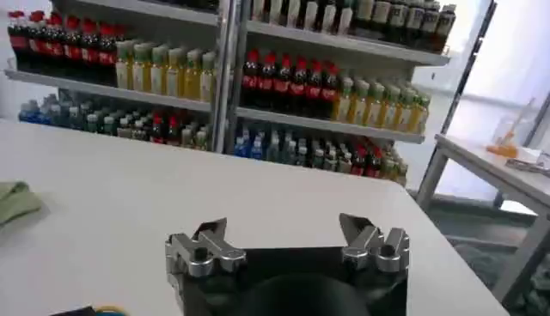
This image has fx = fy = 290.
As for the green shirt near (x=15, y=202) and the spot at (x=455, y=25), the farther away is the spot at (x=455, y=25).
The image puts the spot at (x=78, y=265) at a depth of 0.29 meters.
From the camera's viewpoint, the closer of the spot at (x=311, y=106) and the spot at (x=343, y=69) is the spot at (x=311, y=106).
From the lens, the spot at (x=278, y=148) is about 1.34 meters away.
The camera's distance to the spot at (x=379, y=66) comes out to 1.53 meters.
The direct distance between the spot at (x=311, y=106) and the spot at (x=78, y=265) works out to 1.14 meters.
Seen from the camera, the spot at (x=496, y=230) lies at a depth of 2.12 meters.
